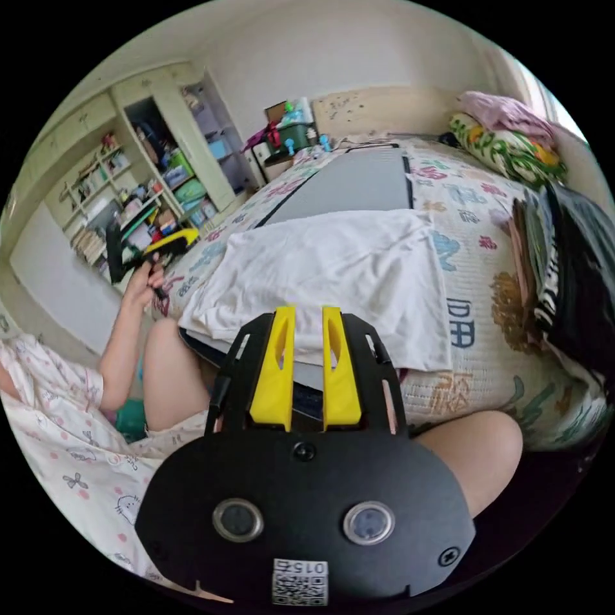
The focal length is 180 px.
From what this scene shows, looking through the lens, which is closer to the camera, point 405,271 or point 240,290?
point 405,271

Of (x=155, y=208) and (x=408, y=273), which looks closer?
(x=408, y=273)

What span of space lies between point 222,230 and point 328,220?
2.080 ft

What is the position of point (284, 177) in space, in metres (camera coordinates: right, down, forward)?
(-0.168, -1.001, 1.186)

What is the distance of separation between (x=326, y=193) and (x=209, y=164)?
2774mm

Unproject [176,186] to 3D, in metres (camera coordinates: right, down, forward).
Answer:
(-1.862, -1.753, 1.846)

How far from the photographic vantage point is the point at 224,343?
34.6cm

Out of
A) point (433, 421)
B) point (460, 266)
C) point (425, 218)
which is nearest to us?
point (433, 421)

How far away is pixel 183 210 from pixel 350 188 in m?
2.545

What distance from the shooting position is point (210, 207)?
94.97 inches

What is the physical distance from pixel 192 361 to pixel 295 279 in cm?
34.1

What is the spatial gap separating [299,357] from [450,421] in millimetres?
262

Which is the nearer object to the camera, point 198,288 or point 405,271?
point 405,271

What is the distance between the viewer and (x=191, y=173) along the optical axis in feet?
6.374

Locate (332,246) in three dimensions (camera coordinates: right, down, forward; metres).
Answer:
(0.057, -0.137, 0.393)

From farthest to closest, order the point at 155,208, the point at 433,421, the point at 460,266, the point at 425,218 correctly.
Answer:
1. the point at 155,208
2. the point at 425,218
3. the point at 460,266
4. the point at 433,421

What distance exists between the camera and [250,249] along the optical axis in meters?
0.514

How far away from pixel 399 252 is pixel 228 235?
2.325 feet

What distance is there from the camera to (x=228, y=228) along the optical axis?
0.807m

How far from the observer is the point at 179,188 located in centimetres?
192.5

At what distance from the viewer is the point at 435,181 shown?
1.719 ft

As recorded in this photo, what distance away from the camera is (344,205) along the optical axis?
0.521 m

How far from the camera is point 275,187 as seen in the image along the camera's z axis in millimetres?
1037
